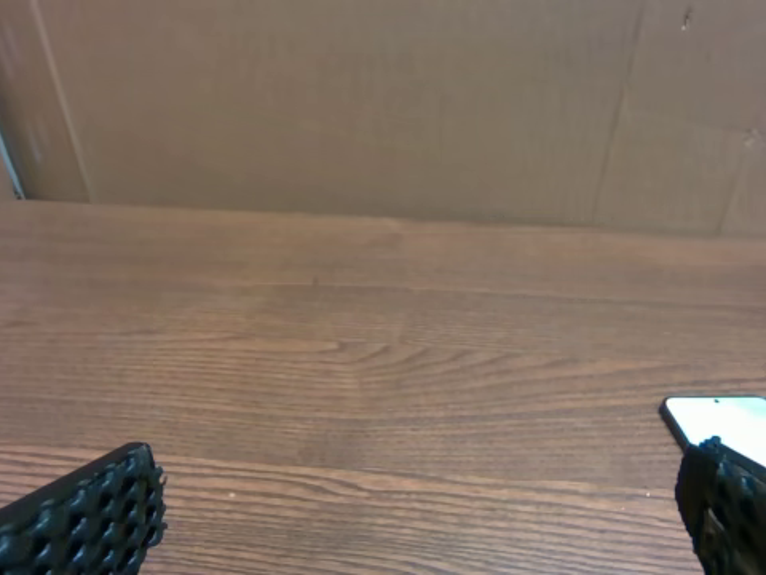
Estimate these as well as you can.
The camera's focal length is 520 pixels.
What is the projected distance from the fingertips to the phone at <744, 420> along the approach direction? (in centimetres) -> 18.8 cm.
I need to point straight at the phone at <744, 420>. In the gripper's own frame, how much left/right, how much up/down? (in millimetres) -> 214 mm right and 148 mm down.
